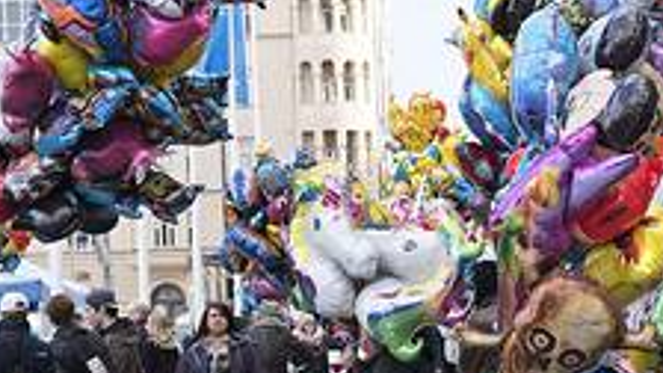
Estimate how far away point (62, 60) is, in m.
8.664
